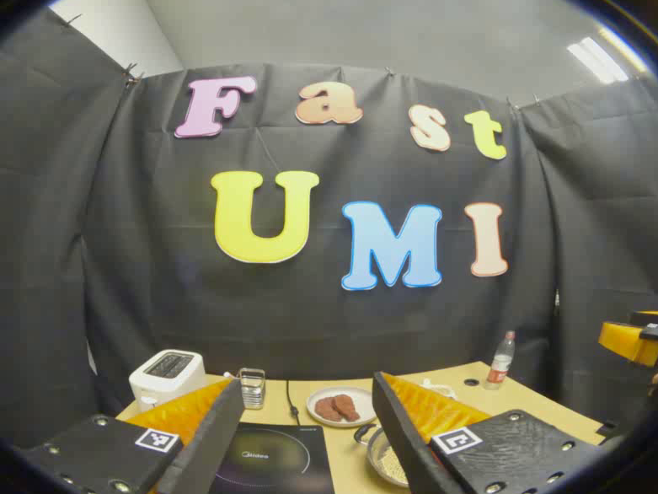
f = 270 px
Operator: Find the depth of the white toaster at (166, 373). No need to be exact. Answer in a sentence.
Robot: It's 47 cm away.
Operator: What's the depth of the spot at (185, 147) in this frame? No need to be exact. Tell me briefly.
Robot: Around 78 cm.
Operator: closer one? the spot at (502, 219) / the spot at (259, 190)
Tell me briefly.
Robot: the spot at (259, 190)
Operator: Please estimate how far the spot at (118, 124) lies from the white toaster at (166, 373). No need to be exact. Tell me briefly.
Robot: About 102 cm.
